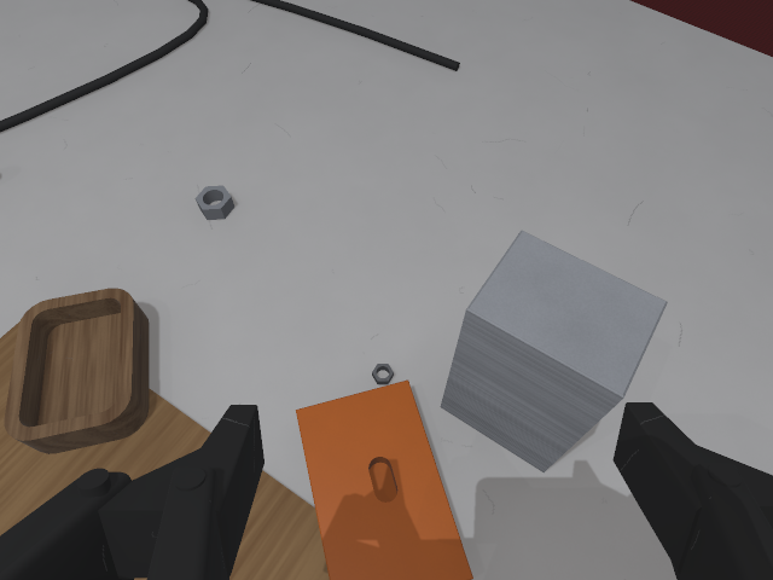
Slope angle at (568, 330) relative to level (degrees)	0
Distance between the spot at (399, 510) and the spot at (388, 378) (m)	0.066
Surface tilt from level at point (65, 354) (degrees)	0
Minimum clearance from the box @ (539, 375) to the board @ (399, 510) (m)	0.013
